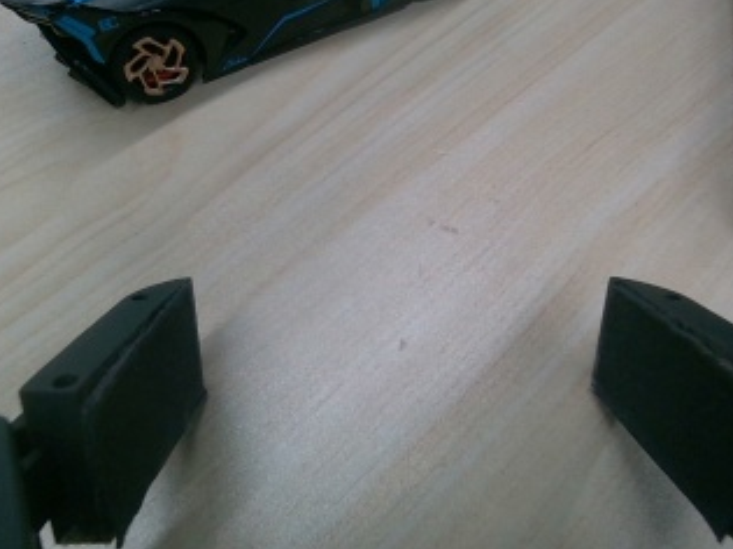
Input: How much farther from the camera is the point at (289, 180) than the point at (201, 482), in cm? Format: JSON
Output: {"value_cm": 3}
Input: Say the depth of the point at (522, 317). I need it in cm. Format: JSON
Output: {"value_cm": 11}
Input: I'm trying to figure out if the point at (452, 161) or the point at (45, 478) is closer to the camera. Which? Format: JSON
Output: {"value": "point at (45, 478)"}
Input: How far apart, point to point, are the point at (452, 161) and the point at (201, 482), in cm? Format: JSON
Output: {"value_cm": 9}
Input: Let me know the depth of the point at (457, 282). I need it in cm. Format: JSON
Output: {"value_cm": 11}
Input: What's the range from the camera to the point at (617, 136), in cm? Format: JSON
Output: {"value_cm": 14}
